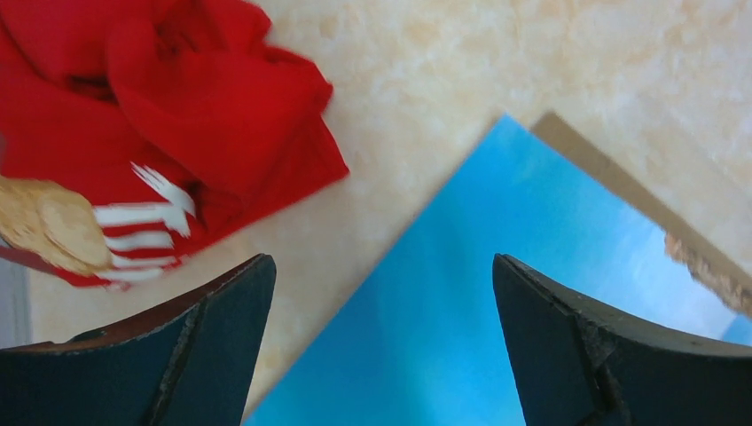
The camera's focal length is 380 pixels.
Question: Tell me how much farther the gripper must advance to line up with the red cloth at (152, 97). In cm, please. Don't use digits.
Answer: nine centimetres

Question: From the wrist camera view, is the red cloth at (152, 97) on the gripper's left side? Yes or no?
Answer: yes

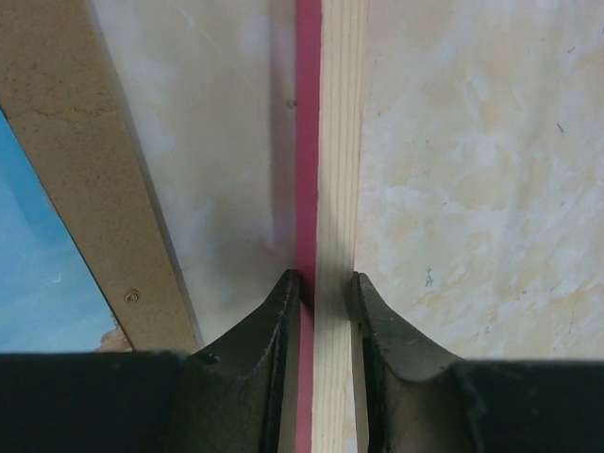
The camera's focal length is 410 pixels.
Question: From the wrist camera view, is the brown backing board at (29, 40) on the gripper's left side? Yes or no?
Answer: yes

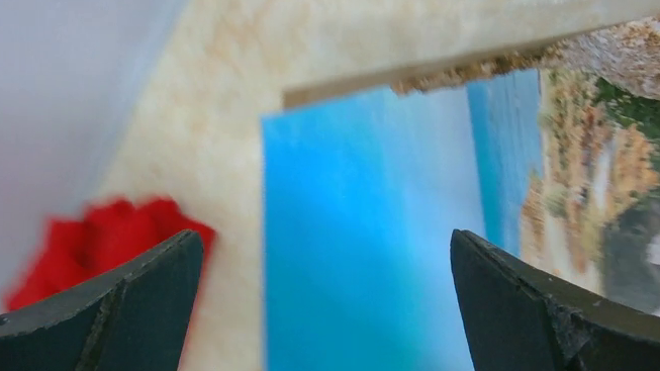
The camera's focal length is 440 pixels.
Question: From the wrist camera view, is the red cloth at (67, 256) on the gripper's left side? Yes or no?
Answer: yes

